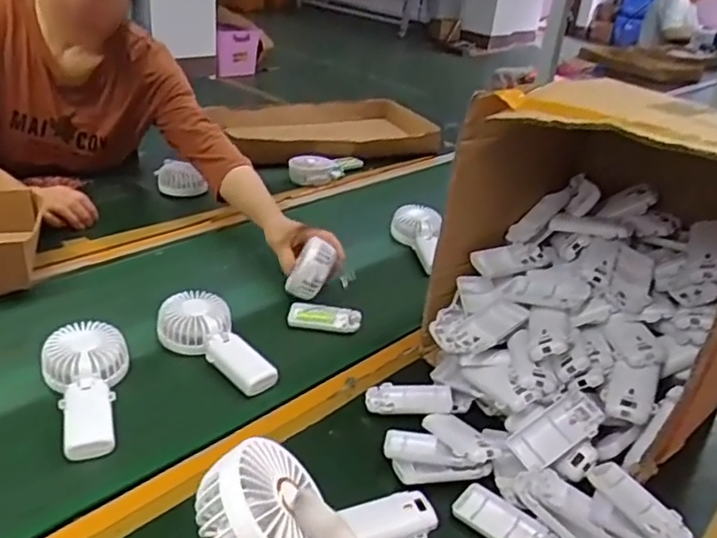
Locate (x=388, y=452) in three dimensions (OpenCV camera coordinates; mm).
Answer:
(31, 188, 652)

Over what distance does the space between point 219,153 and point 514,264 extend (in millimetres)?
555

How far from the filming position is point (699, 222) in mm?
713

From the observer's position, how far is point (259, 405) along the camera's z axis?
2.369ft

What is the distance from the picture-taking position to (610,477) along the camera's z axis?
0.62 m

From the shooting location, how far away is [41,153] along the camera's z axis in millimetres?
1154

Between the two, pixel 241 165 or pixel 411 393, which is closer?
pixel 411 393

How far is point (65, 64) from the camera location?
3.593ft

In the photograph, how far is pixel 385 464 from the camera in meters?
0.64

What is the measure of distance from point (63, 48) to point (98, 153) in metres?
0.20

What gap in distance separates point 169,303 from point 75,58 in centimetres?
56.5

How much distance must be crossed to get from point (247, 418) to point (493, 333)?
0.29 metres

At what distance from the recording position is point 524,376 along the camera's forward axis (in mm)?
661

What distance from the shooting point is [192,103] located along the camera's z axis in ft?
3.69

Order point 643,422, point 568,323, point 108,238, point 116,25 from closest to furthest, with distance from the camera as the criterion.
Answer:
point 643,422 < point 568,323 < point 108,238 < point 116,25

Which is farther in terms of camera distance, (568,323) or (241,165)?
(241,165)

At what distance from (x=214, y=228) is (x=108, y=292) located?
243mm

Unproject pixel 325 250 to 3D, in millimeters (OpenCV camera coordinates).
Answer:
(-45, -26, 877)

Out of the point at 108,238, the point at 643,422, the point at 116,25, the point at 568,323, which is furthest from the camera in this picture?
the point at 116,25

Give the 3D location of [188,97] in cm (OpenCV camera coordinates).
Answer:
(-30.2, -30.4, 112.9)

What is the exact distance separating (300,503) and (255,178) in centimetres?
71.1

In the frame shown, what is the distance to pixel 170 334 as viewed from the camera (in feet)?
2.50

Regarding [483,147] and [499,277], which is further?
[499,277]
